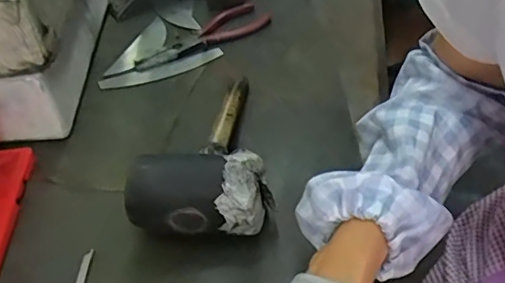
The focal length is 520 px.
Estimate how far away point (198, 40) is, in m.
0.682
